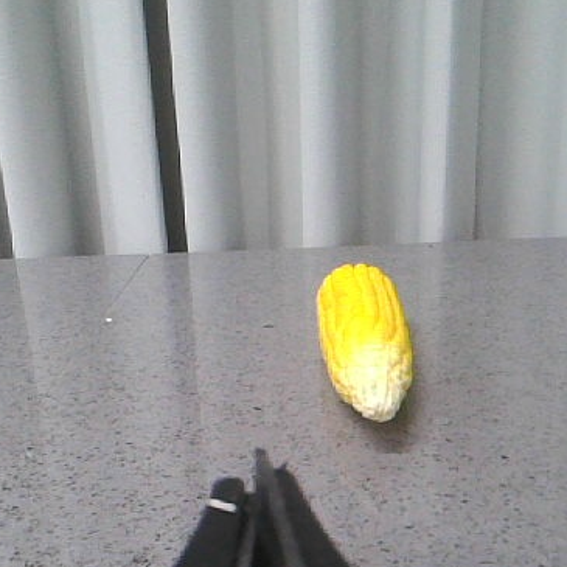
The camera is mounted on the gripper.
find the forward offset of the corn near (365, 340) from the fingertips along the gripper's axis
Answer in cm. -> 25.2
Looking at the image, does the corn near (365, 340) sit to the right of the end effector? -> Yes.
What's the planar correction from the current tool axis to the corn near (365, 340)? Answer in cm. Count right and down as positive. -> [5.5, 6.9]
